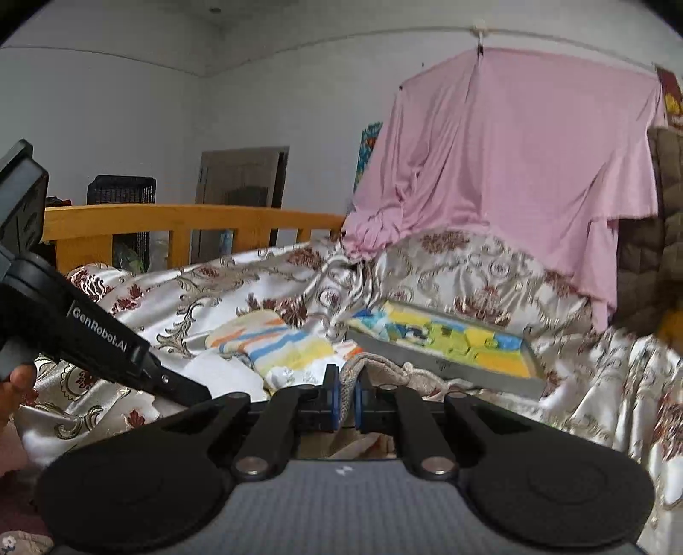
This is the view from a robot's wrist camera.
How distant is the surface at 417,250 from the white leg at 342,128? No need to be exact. I can't see the white leg here.
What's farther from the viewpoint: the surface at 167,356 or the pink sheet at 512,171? the pink sheet at 512,171
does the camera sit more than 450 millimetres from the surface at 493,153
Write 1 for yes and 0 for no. 1
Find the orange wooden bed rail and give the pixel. 192,222
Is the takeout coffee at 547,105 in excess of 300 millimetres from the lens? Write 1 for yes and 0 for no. No takeout coffee in view, so I can't say.
